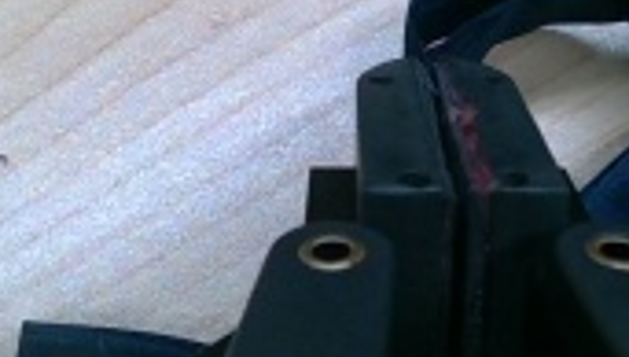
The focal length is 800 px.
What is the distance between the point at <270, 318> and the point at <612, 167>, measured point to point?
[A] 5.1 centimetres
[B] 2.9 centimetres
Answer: A
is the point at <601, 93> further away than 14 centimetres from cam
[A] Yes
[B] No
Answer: B
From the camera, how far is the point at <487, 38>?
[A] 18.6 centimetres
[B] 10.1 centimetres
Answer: B
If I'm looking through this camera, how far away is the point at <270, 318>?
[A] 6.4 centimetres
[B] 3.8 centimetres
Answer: A
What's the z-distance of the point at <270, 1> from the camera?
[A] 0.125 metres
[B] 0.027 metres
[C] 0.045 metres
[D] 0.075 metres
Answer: A
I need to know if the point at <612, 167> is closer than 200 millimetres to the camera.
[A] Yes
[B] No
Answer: A
